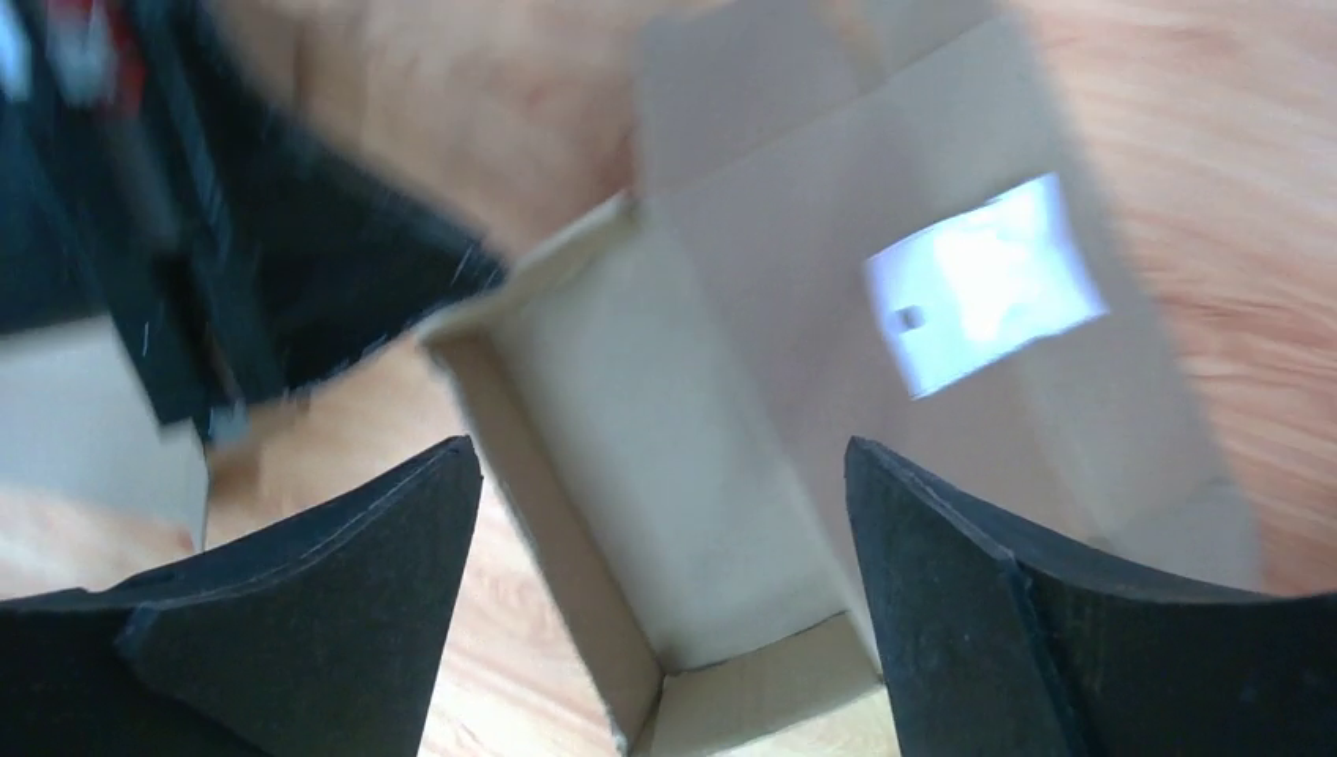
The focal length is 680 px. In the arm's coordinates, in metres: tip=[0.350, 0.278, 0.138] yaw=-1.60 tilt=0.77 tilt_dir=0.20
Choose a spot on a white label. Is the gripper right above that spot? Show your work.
White label: at (981, 287)
Going straight down, the gripper lands at: (718, 380)
Gap right in the picture ≈ 0.094 m
Gap up in the picture ≈ 0.035 m
Picture right, in the arm's axes = (cos(yaw), sin(yaw)) = (cos(-1.60), sin(-1.60)) = (-0.029, -1.000)
Picture up, in the arm's axes = (-sin(yaw), cos(yaw)) = (1.000, -0.029)
Move = gap right × picture right + gap up × picture up = 0.094 × (-0.029, -1.000) + 0.035 × (1.000, -0.029) = (0.032, -0.095) m
Target = tip + move = (0.350, 0.278) + (0.032, -0.095) = (0.382, 0.183) m
Length of the move = √(0.032² + (-0.095)²) = 0.100 m
Lined up (within 0.02 m)? 0.100 ≥ 0.02, so no
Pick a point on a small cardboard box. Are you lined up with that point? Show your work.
Small cardboard box: at (670, 366)
Going straight down, the gripper lands at: (718, 380)
Gap right in the picture ≈ -0.019 m
Gap up in the picture ≈ 0.004 m
Picture right, in the arm's axes = (cos(yaw), sin(yaw)) = (cos(-1.60), sin(-1.60)) = (-0.029, -1.000)
Picture up, in the arm's axes = (-sin(yaw), cos(yaw)) = (1.000, -0.029)
Move = gap right × picture right + gap up × picture up = -0.019 × (-0.029, -1.000) + 0.004 × (1.000, -0.029) = (0.005, 0.019) m
Target = tip + move = (0.350, 0.278) + (0.005, 0.019) = (0.355, 0.297) m
Length of the move = √(0.005² + 0.019²) = 0.01965 m
Lined up (within 0.02 m)? 0.01965 < 0.02, so yes
